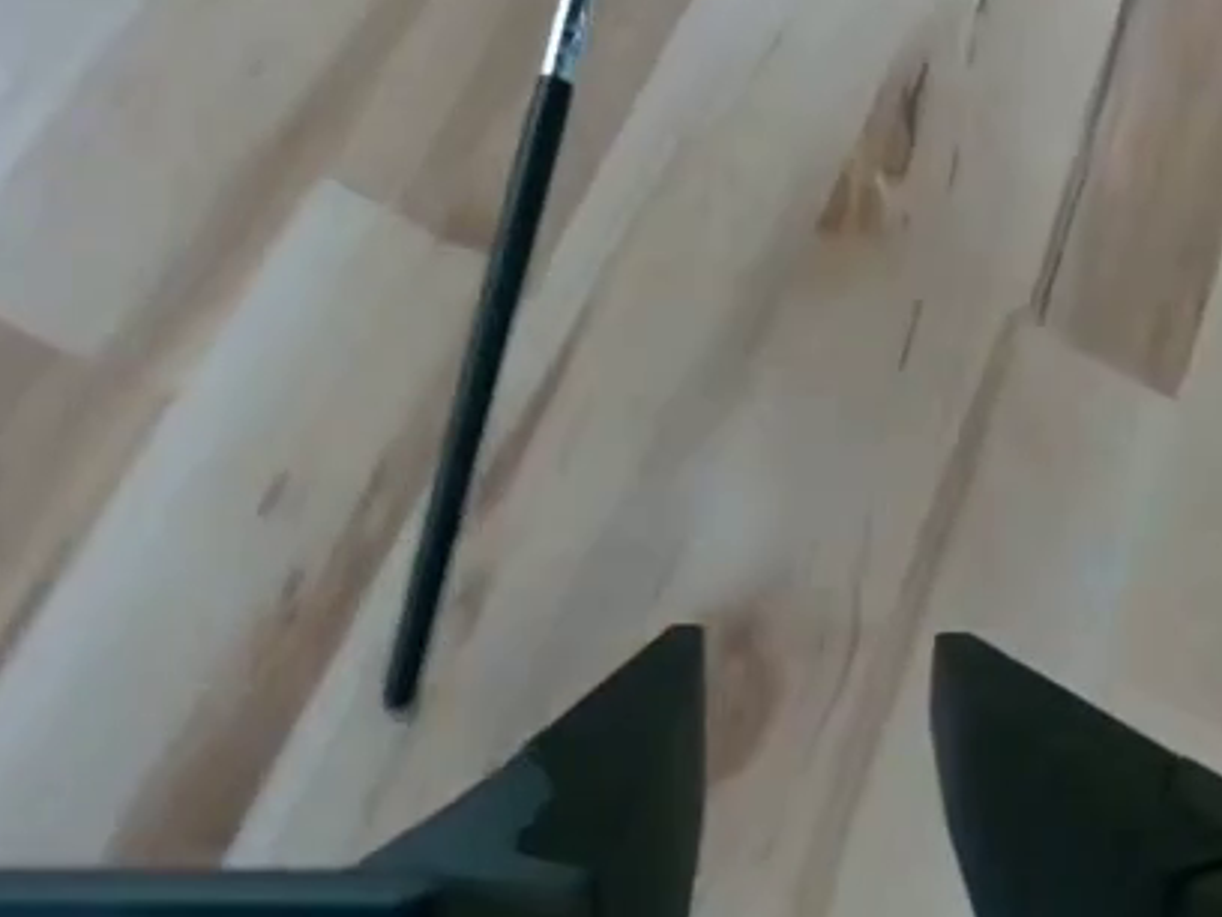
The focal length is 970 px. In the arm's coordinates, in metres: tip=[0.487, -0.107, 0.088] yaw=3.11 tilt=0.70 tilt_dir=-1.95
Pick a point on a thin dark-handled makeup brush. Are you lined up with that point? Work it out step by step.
Thin dark-handled makeup brush: at (513, 250)
Where the gripper would land if it went straight down: (701, 733)
Error right in the picture ≈ -0.040 m
Error up in the picture ≈ 0.089 m
Picture right, in the arm's axes = (cos(yaw), sin(yaw)) = (cos(3.11), sin(3.11)) = (-1.000, 0.032)
Picture up, in the arm's axes = (-sin(yaw), cos(yaw)) = (-0.032, -1.000)
Move = error right · picture right + error up · picture up = -0.040 · (-1.000, 0.032) + 0.089 · (-0.032, -1.000) = (0.037, -0.090) m
Goal = tip + move = (0.487, -0.107) + (0.037, -0.090) = (0.524, -0.197) m
Distance to move = √(0.037² + (-0.090)²) = 0.097 m
Lined up (within 0.02 m)? 0.097 ≥ 0.02, so no
